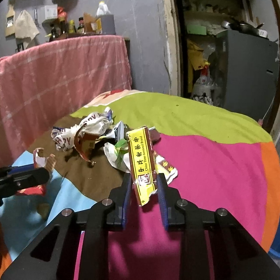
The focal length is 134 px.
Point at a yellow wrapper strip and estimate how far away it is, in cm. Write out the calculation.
Location: (141, 162)
Edge pixels: (136, 129), (149, 200)
Size in the image = sqrt((149 - 136)**2 + (200 - 129)**2) = 72 px
Physical size ~ 6.5 cm
Distance = focal length * physical size / size in the image = 134 * 6.5 / 72 = 12.1 cm
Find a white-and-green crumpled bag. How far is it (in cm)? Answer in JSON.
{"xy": [120, 156], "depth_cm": 14.7}
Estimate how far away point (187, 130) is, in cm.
20.7
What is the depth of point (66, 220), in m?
0.055
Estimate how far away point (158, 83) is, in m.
0.684
